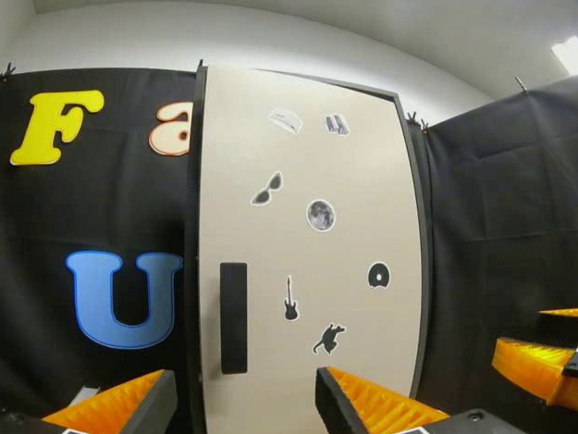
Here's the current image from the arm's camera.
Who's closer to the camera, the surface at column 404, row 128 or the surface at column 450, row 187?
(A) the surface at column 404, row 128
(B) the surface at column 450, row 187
A
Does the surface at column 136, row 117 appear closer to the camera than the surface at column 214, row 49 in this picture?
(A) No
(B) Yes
B
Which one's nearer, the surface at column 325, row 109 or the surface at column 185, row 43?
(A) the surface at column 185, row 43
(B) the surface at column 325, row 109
B
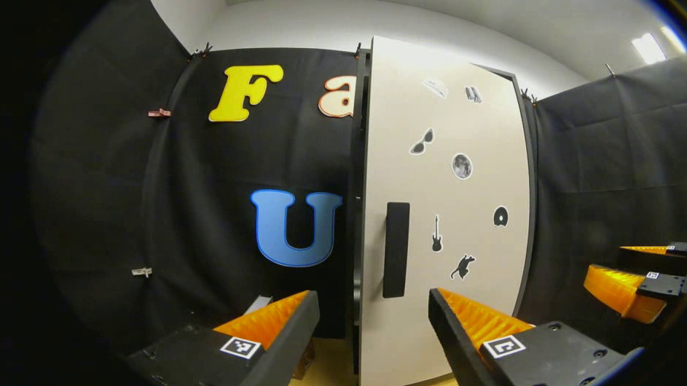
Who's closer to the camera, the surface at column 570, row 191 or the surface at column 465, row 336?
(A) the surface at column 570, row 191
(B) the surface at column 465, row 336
B
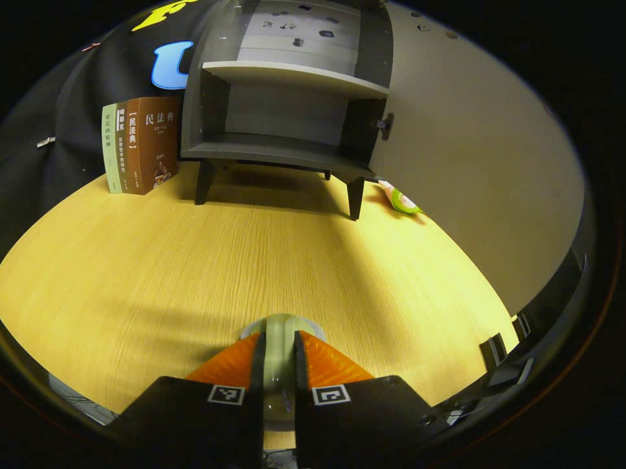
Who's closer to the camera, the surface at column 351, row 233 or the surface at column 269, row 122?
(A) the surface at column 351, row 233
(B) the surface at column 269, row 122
A
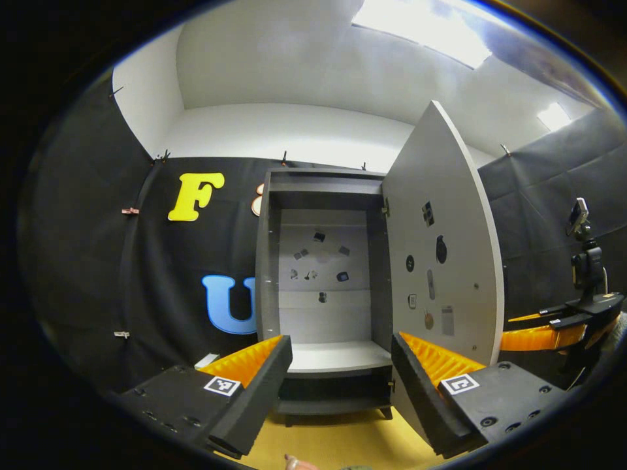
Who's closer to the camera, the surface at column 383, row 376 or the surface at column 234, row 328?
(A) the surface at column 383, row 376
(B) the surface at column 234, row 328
A
